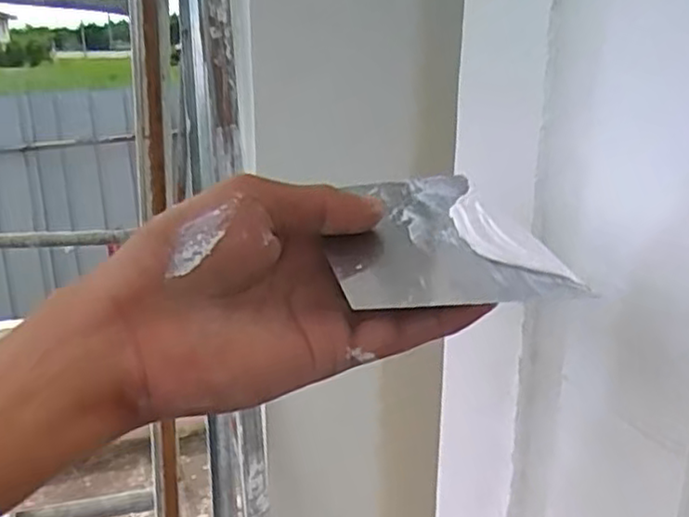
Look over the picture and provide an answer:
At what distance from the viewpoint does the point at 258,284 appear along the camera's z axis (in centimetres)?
26.2

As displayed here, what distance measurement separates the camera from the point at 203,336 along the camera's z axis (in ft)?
0.74

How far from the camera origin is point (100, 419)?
8.72 inches

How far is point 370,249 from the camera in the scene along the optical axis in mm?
286

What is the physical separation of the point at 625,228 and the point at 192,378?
7.65 inches

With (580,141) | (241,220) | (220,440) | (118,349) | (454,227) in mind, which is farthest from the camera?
(220,440)

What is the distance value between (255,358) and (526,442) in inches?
9.50

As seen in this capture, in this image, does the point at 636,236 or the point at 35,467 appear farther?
the point at 636,236

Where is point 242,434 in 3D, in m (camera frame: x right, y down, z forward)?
(-0.153, 0.264, 1.037)

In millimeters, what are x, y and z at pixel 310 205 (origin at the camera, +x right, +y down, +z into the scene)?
(-13, -20, 269)

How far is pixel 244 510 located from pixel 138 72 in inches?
26.98

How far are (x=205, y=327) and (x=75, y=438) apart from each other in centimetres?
5.4

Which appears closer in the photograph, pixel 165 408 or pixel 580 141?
pixel 165 408

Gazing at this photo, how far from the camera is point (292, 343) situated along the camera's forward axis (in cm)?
24.2

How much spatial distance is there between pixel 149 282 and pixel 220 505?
0.94m

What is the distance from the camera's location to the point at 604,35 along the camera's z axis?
30.7 centimetres

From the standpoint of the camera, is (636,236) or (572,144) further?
(572,144)

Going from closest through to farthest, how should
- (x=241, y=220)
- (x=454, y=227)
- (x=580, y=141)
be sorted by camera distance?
(x=241, y=220), (x=454, y=227), (x=580, y=141)

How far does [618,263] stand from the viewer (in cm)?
30.3

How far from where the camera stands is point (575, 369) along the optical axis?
0.35 metres

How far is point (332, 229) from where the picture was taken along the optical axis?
0.28 meters

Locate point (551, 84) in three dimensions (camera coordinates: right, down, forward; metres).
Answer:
(0.104, -0.088, 0.347)

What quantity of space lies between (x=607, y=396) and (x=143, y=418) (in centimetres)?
21.3
